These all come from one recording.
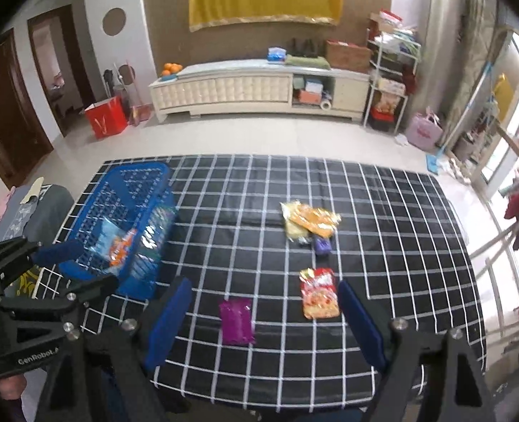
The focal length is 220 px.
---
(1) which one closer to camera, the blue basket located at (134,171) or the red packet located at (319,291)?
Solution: red packet
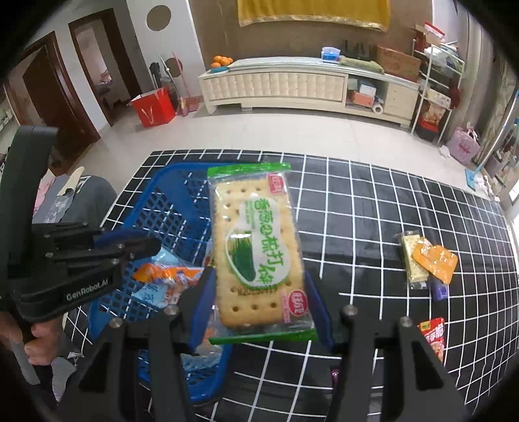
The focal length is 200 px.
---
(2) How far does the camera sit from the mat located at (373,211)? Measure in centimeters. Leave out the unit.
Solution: 32.6
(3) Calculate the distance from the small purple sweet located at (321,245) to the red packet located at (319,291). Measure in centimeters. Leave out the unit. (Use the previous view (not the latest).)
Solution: 8.8
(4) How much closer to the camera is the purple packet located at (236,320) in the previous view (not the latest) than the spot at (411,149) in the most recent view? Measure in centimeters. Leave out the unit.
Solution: 72.8
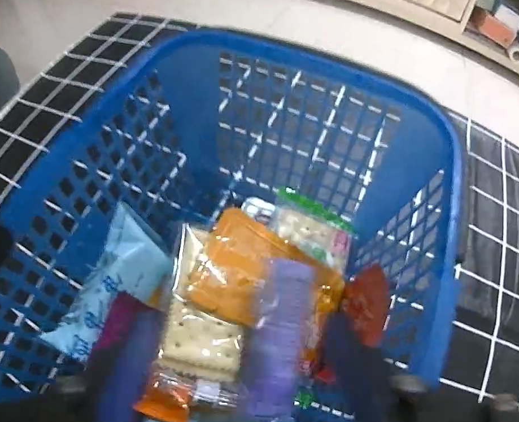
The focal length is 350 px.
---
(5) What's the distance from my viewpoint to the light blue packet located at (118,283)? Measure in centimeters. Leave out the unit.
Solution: 16.5
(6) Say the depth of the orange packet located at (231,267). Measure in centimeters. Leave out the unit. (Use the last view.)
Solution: 18.0
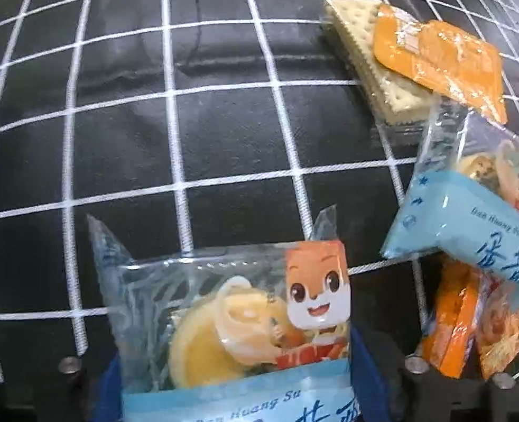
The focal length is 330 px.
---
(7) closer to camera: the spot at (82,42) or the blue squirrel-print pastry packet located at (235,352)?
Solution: blue squirrel-print pastry packet located at (235,352)
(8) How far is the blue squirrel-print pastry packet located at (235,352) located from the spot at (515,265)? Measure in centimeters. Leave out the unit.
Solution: 10.5
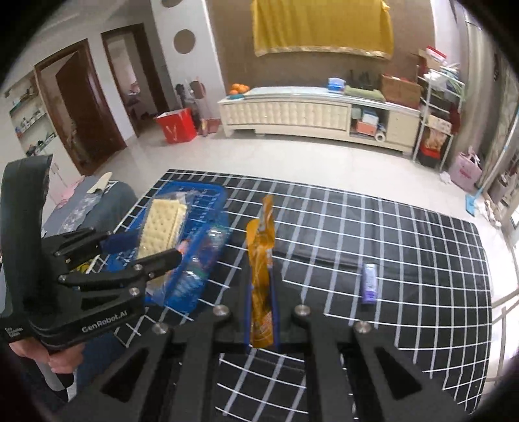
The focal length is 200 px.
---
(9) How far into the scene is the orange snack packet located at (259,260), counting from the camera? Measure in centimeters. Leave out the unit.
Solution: 11.8
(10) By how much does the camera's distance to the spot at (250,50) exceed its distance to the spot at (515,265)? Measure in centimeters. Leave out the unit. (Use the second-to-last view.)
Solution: 4.5
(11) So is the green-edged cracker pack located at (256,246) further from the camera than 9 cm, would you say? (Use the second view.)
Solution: Yes.
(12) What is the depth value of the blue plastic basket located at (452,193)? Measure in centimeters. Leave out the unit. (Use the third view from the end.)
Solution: 13.4
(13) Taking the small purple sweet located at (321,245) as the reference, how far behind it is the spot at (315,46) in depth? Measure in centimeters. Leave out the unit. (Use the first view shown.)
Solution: 100.5
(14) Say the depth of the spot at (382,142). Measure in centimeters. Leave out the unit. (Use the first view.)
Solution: 142.0
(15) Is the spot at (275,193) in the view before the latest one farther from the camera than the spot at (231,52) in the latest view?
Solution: No.
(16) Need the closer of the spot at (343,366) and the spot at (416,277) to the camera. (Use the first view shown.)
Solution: spot at (343,366)
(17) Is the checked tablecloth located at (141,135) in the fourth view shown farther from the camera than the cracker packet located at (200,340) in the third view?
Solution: No.
